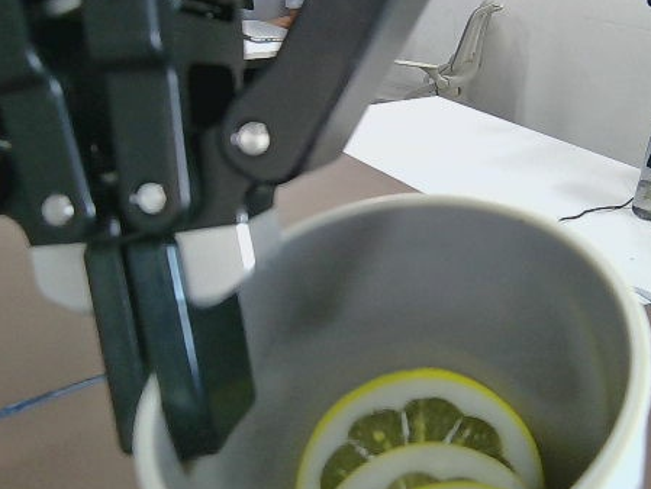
distance camera to point <268, 269>: 15.3 centimeters.
point <614, 270> camera distance: 11.7 centimeters.
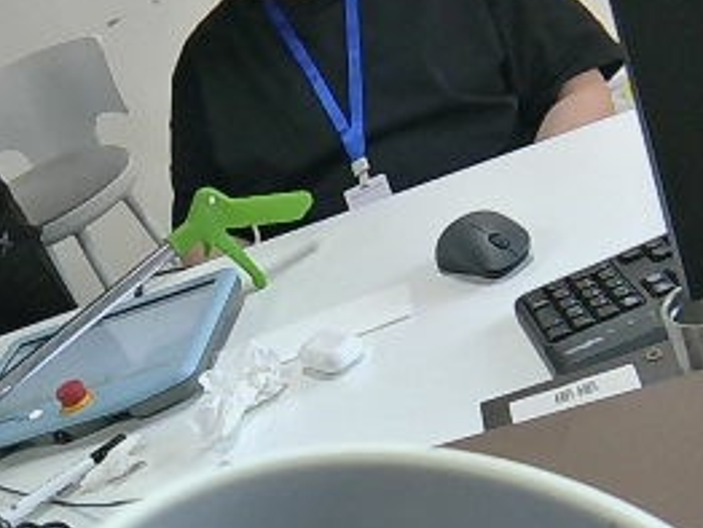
distance camera to point <578, 258>: 109.1 centimeters.
point <253, 443> camera distance: 103.0 centimeters.
